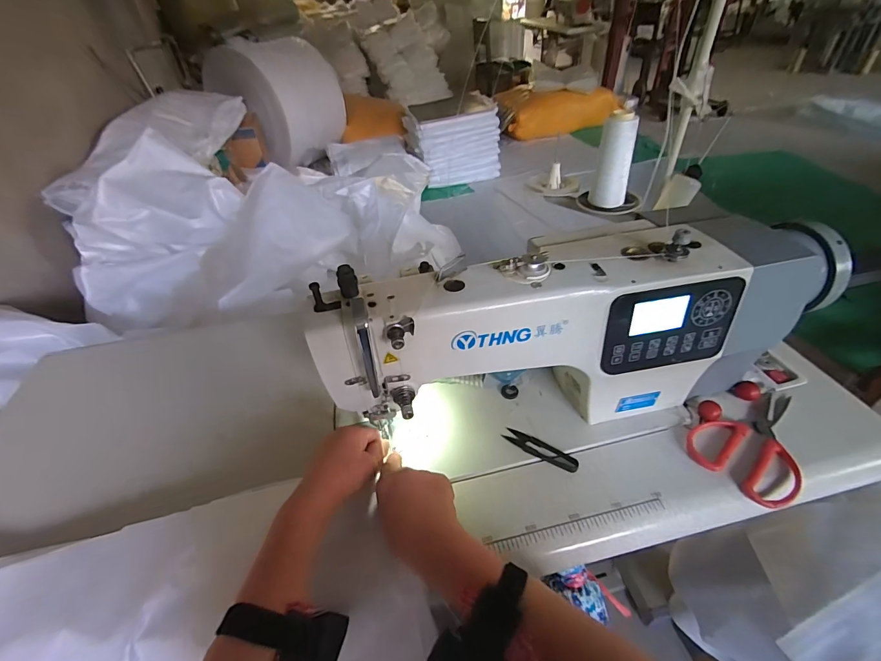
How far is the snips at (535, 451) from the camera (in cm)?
51.1
